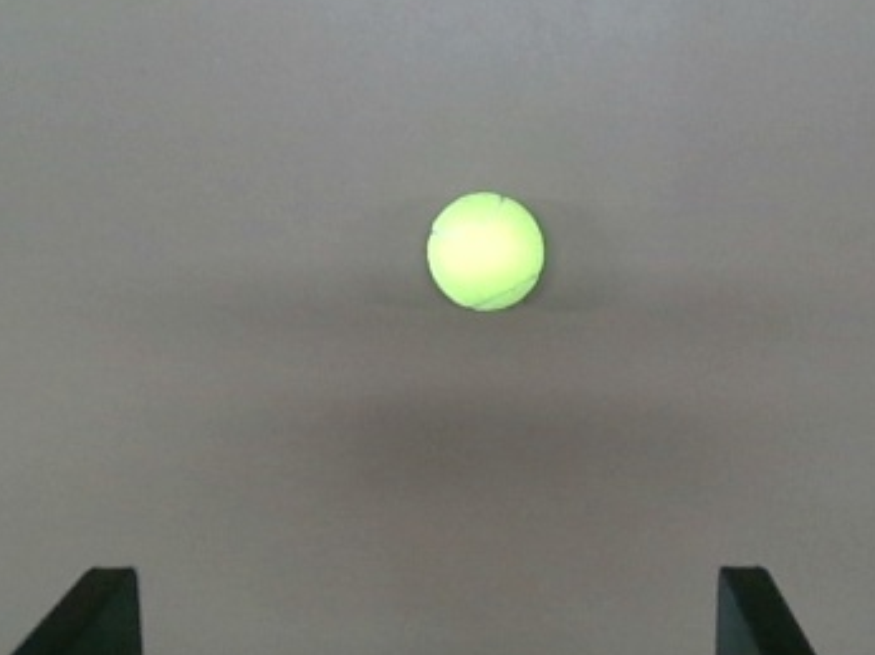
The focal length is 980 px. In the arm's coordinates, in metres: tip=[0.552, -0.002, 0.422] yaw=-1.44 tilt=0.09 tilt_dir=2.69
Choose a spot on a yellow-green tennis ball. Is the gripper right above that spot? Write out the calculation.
Yellow-green tennis ball: pixel (489, 251)
Spot straight below the gripper: (507, 216)
Offset right in the image ~ -0.009 m
Offset up in the image ~ -0.018 m
Image right, in the arm's axes = (cos(yaw), sin(yaw)) = (cos(-1.44), sin(-1.44)) = (0.130, -0.991)
Image up, in the arm's axes = (-sin(yaw), cos(yaw)) = (0.991, 0.130)
Move = offset right * image right + offset up * image up = -0.009 * (0.130, -0.991) + (-0.018) * (0.991, 0.130) = (-0.019, 0.007) m
Goal = tip + move = (0.552, -0.002) + (-0.019, 0.007) = (0.533, 0.005) m
Distance to move = sqrt((-0.019)**2 + 0.007**2) = 0.02025 m
Lined up (within 0.02 m)? 0.02025 >= 0.02, so no
